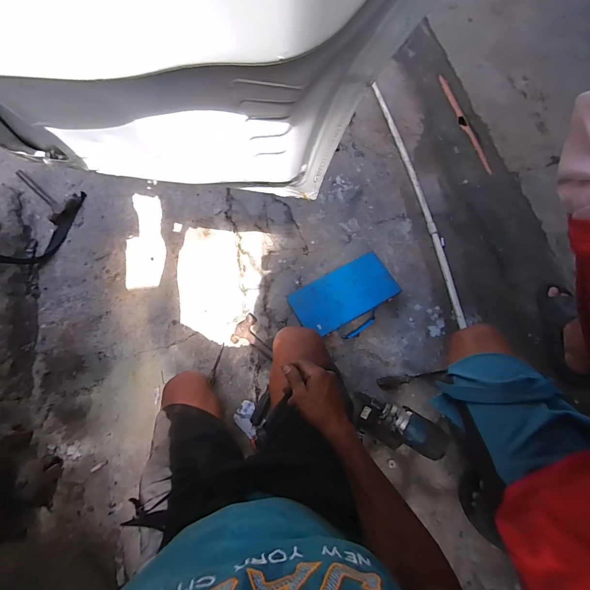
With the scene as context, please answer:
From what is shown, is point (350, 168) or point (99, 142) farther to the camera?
point (350, 168)

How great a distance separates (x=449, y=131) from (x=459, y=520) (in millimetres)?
1221

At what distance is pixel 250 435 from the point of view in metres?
0.785

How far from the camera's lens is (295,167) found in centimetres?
36.6

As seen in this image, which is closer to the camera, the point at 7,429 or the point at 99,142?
the point at 99,142

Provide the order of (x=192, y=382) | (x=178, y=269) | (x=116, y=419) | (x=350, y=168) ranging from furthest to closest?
(x=350, y=168) > (x=178, y=269) > (x=116, y=419) > (x=192, y=382)

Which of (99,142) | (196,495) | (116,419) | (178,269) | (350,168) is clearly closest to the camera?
(99,142)

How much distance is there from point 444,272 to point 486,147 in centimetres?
55.3

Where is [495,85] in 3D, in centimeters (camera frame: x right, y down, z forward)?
(82.5, -86.3, 127.1)

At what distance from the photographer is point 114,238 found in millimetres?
990

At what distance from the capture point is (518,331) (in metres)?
0.886

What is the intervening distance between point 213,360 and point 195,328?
11.4cm

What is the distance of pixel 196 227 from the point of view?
1.001 metres

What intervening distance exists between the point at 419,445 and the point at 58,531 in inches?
32.06

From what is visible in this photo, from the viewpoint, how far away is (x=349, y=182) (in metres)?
1.063

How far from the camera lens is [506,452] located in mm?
496

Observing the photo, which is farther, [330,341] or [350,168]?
[350,168]

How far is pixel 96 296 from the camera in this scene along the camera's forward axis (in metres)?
0.921

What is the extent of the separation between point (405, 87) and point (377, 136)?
24.8cm

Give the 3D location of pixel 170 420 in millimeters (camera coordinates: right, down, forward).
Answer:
(-252, 254, 627)

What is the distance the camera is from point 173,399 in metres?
0.674

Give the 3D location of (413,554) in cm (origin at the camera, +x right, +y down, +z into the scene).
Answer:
(15.0, 32.8, 39.0)

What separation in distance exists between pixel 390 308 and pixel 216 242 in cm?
57.2
